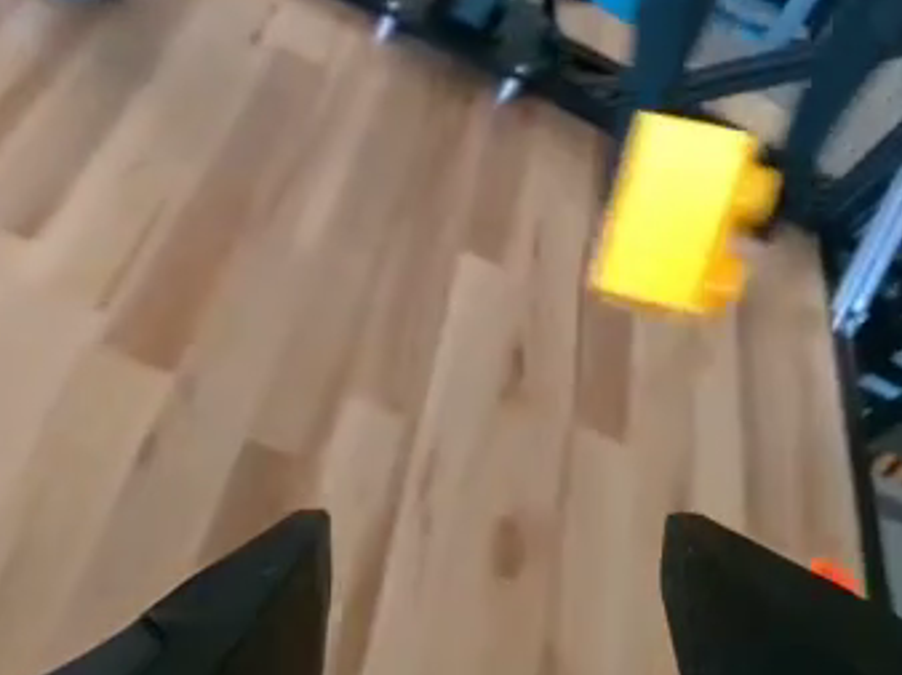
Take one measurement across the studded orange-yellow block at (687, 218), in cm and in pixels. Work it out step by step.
True span ≈ 3.5 cm
Opposite edges: (662, 308), (713, 126)
Span in the image = √((713 - 662)² + (308 - 126)²) = 189 px
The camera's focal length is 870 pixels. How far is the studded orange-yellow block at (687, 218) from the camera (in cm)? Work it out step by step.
Depth = focal length · true span / span in the image = 870 · 3.5 / 189 = 16.1 cm
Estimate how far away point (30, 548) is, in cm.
37.3
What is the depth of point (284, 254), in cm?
51.6
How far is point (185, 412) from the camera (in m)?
0.436
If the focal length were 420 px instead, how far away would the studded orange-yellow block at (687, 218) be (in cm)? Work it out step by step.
Depth = focal length · true span / span in the image = 420 · 3.5 / 189 = 7.8 cm
